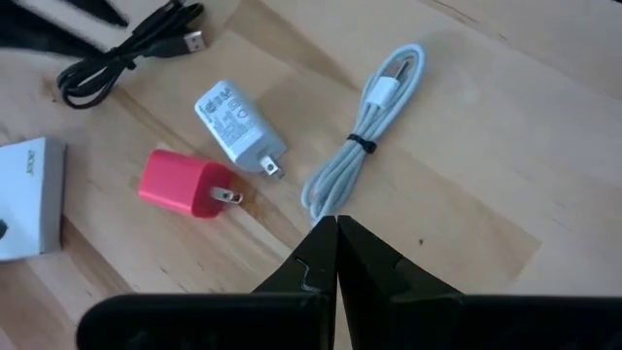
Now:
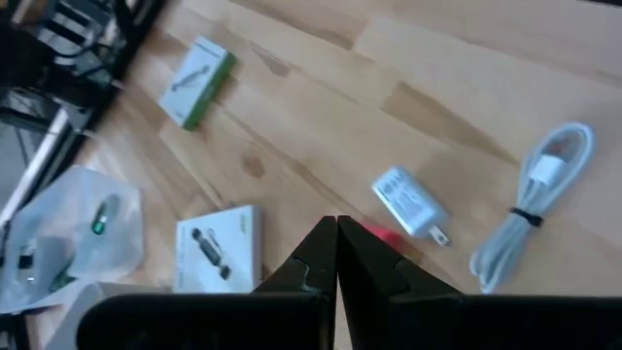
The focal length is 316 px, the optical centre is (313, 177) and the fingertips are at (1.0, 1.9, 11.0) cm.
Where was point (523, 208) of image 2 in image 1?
[358, 133]
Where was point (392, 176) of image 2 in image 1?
[217, 92]
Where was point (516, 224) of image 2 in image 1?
[351, 150]
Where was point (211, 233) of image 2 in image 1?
out of view
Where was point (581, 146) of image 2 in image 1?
[414, 66]
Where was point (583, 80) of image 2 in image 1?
[421, 6]
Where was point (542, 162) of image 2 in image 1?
[380, 84]
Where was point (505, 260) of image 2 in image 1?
[337, 189]
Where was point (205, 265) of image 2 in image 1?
out of view
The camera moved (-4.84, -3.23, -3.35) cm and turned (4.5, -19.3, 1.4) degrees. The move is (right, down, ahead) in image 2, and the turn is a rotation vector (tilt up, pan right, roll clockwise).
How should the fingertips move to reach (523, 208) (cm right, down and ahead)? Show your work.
In image 1: (358, 133)
Lens distortion: small
Corrected for the turn = (358, 133) rotated by (-4.5, 19.3, -1.4) degrees = (475, 152)
Shift in y = 152 − 208 = -56 px
Pixels from centre = 152 − 177 = -25 px
Depth = (focal length × move down − pixels from centre × move ahead) ÷ shift = (316 × (-3.23) − (-25) × (-3.35)) ÷ (-56) = (-1020.68 − 83.75) ÷ (-56) = -1104.43 ÷ (-56) = 19.7 cm
Right of the camera ≈ 13.3 cm
Down from the camera ≈ 1.9 cm
Offset = (right, down, depth) − fingertips = (13.3, 1.9, 19.7) − (1.0, 1.9, 11.0) = (12.3, 0.0, 8.7) cm
Is that point where the fingertips would close? no
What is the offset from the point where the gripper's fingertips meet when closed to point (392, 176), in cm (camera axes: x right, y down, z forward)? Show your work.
In image 1: (217, 92)
Lens distortion: small
Corrected for the turn = (217, 92) rotated by (-4.5, 19.3, -1.4) degrees = (325, 122)
Shift in x = 325 − 392 = -67 px
Pixels from centre = 325 − 313 = 12 px
Depth = (focal length × move right − pixels from centre × move ahead) ÷ shift = (316 × (-4.84) − 12 × (-3.35)) ÷ (-67) = (-1529.44 − (-40.2)) ÷ (-67) = -1489.24 ÷ (-67) = 22.2 cm
Right of the camera = (x − centre x) × depth ÷ focal length = (392 − 313) × 22.2 ÷ 316 = 5.5 cm
Down from the camera = (y − centre y) × depth ÷ focal length = (176 − 177) × 22.2 ÷ 316 = -0.1 cm
Offset = (right, down, depth) − fingertips = (5.5, -0.1, 22.2) − (1.0, 1.9, 11.0) = (4.5, -2.0, 11.2) cm
Is that point where the fingertips would close? no
